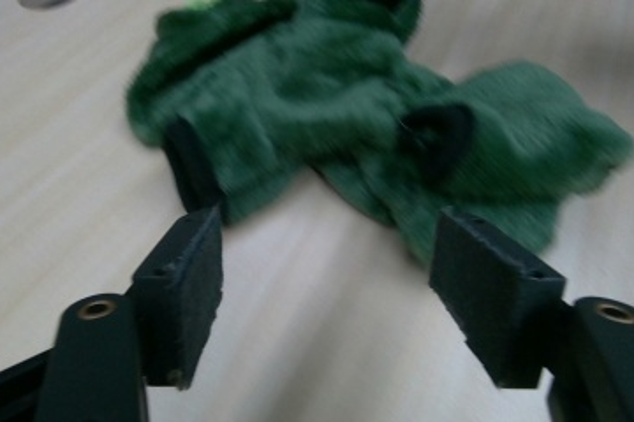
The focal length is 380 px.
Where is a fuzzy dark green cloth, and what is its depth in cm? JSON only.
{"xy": [344, 97], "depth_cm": 18.7}
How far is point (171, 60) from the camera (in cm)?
21.3
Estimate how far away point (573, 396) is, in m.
0.065
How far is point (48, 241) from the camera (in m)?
0.190
